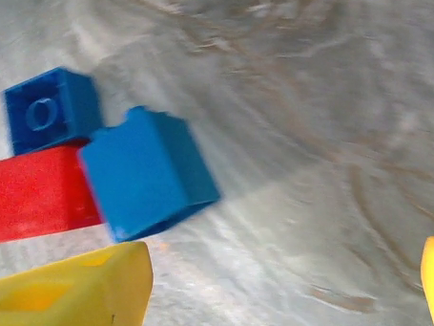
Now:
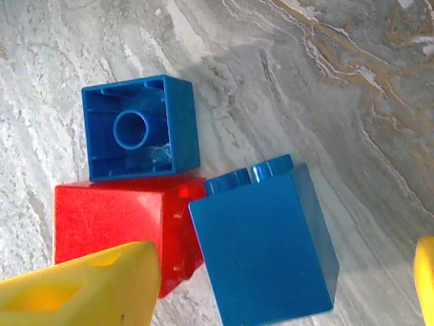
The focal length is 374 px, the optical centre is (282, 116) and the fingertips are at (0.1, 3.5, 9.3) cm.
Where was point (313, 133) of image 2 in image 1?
[189, 95]
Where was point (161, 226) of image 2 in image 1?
[63, 176]
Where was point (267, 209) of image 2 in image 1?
[134, 140]
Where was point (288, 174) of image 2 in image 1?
[146, 110]
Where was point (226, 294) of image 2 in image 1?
[112, 209]
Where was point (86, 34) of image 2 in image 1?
[16, 62]
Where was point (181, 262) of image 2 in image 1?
[82, 202]
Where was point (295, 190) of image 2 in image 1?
[154, 123]
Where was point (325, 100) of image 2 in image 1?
[195, 69]
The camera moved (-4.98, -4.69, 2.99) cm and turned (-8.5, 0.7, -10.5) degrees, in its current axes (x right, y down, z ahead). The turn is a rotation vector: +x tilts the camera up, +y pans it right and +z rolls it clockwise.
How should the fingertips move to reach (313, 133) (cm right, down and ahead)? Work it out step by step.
Same point in image 1: (189, 95)
Lens distortion: small
With the camera's turn undone = (189, 95) rotated by (8.5, -0.7, 10.5) degrees = (193, 21)
Shift in x = 193 - 313 = -120 px
Pixels from centre = 193 - 282 = -89 px
Depth = (focal length · move right - pixels from centre · move ahead) / shift = (374 · (-4.98) - (-89) · 2.99) / (-120) = (-1862.52 - (-266.11)) / (-120) = -1596.41 / (-120) = 13.3 cm
Right of the camera = (x - centre x) · depth / focal length = (313 - 282) · 13.3 / 374 = 1.1 cm
Down from the camera = (y - centre y) · depth / focal length = (133 - 116) · 13.3 / 374 = 0.6 cm
Offset = (right, down, depth) - fingertips = (1.1, 0.6, 13.3) - (0.1, 3.5, 9.3) = (1.0, -2.9, 4.0) cm
Is that point where the fingertips would close? no
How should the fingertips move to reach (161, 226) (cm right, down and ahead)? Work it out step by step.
Same point in image 1: (63, 176)
Lens distortion: small
With the camera's turn undone = (63, 176) rotated by (8.5, -0.7, 10.5) degrees = (56, 79)
Shift in y = 79 - 226 = -147 px
Pixels from centre = 79 - 116 = -37 px
Depth = (focal length · move down - pixels from centre · move ahead) / shift = (374 · (-4.69) - (-37) · 2.99) / (-147) = (-1754.06 - (-110.63)) / (-147) = -1643.43 / (-147) = 11.2 cm
Right of the camera = (x - centre x) · depth / focal length = (161 - 282) · 11.2 / 374 = -3.6 cm
Down from the camera = (y - centre y) · depth / focal length = (226 - 116) · 11.2 / 374 = 3.3 cm
Offset = (right, down, depth) - fingertips = (-3.6, 3.3, 11.2) - (0.1, 3.5, 9.3) = (-3.7, -0.2, 1.9) cm
Is that point where the fingertips would close? no
